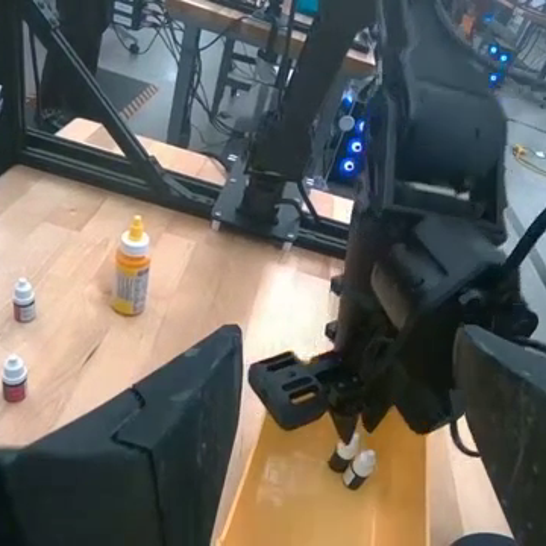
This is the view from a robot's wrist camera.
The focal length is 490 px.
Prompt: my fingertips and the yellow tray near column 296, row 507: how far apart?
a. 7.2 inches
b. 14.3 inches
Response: b.

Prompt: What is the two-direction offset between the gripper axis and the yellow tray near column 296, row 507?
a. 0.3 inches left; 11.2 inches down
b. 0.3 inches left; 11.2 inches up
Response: a.

